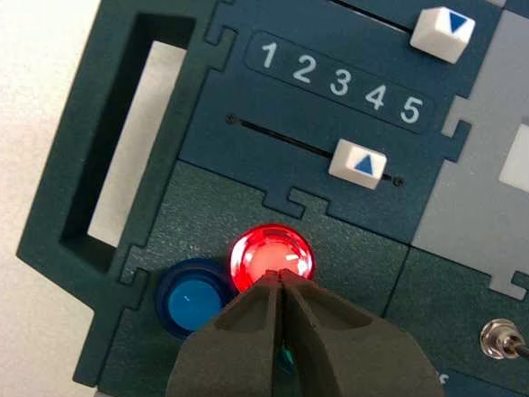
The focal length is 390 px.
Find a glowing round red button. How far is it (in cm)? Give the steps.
Pixel: (272, 257)
Edge pixels: (229, 262), (310, 247)
Size in the image = √((310 − 229)² + (262 − 247)²) = 82 px
Physical size ≈ 3.2 cm
Depth = focal length × physical size / size in the image = 390 × 3.2 / 82 = 15.2 cm
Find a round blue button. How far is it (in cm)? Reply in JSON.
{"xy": [193, 302], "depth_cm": 14.6}
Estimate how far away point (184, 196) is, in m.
0.152
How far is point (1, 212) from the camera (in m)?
0.235
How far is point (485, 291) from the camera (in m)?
0.159
